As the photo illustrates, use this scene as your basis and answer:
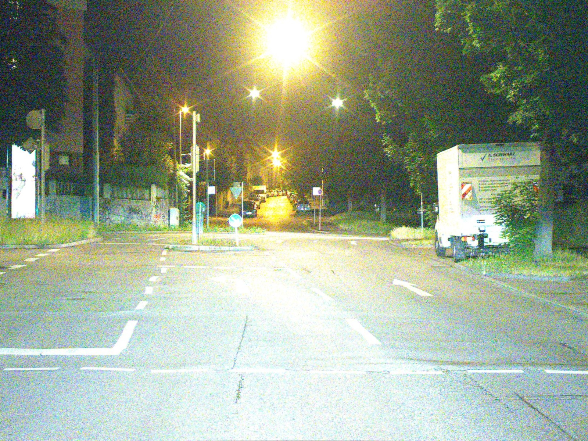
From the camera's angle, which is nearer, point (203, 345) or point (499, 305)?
point (203, 345)

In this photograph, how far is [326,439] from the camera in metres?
8.29

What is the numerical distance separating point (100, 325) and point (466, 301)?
23.2 feet

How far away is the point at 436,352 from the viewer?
13.2m

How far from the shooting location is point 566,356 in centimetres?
1328

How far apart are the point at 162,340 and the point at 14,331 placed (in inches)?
77.2

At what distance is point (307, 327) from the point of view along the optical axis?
15.8 meters

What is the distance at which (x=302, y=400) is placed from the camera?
983 cm

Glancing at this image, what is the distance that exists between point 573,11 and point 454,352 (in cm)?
1412

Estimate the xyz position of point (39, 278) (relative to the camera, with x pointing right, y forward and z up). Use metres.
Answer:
(-4.92, 24.28, -1.10)

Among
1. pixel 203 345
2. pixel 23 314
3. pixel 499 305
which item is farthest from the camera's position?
pixel 499 305

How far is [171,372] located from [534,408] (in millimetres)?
3403

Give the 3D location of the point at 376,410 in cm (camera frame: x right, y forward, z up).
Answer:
(62, 951, -142)

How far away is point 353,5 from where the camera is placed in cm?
4469

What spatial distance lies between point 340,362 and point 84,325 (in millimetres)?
4398

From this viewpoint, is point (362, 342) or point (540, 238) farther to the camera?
point (540, 238)

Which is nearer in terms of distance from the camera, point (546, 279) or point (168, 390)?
point (168, 390)

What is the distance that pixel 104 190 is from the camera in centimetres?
6882

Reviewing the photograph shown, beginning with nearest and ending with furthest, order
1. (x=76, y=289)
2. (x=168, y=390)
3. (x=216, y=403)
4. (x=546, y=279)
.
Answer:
(x=216, y=403) → (x=168, y=390) → (x=76, y=289) → (x=546, y=279)

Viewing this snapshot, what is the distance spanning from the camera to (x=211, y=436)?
8283 millimetres

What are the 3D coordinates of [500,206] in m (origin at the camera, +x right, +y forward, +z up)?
(5.16, 31.52, 0.35)

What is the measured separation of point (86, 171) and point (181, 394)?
209ft

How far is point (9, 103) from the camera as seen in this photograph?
1900 inches
